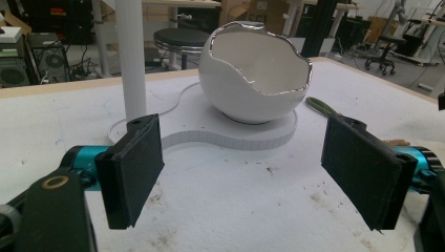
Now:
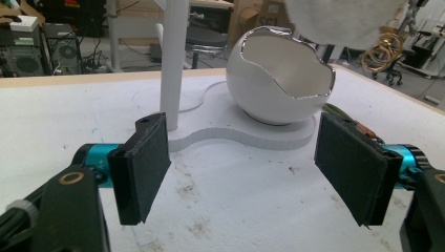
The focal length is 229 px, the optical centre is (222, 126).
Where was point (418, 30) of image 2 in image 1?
[408, 19]
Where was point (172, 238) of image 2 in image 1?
out of view
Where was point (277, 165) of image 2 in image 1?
[254, 166]
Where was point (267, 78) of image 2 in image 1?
[236, 75]
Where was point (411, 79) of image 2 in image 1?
[404, 67]
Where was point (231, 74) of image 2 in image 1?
[203, 73]
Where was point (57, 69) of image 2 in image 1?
[44, 79]
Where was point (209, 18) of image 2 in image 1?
[198, 18]
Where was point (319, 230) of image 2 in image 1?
[296, 234]
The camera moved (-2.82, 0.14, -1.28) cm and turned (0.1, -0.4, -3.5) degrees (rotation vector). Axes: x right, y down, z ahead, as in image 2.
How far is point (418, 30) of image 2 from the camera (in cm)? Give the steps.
In image 1: (408, 19)
Lens distortion: small
Corrected for the turn = (408, 19) rotated by (-0.1, 0.4, 3.5) degrees = (417, 31)
Parallax in x = 417 - 418 = -1 px, too small to triangulate
Depth by eye ≈ 371.7 cm
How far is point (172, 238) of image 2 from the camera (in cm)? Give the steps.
In image 1: out of view, so can't triangulate
Depth by eye ≈ 16.6 cm
